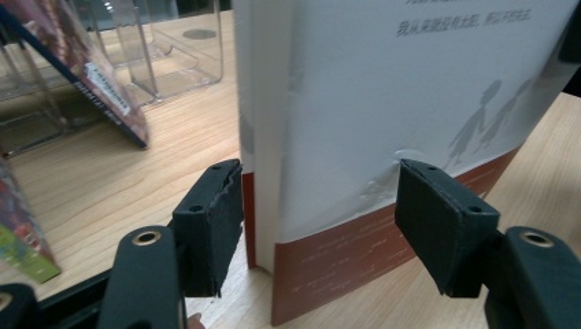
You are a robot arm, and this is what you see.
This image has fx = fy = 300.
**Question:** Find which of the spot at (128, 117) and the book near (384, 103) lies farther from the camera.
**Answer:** spot at (128, 117)

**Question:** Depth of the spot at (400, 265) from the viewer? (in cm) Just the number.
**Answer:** 17.5

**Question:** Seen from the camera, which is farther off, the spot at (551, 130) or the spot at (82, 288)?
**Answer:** spot at (551, 130)

